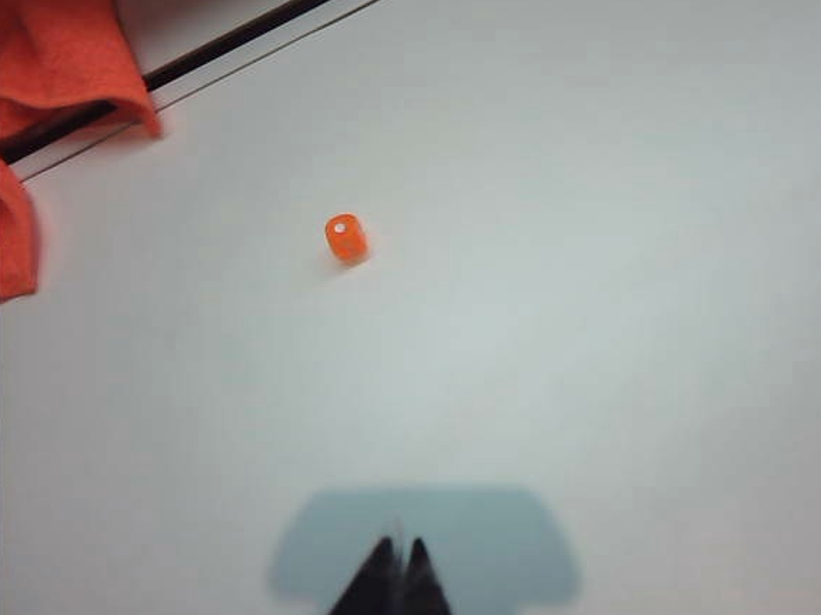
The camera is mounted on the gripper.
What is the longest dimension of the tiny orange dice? 0.018 m
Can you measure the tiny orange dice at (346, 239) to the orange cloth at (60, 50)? 0.175 m
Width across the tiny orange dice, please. 0.013 m
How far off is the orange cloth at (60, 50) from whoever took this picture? 0.289 m
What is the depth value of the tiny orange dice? 0.229 m
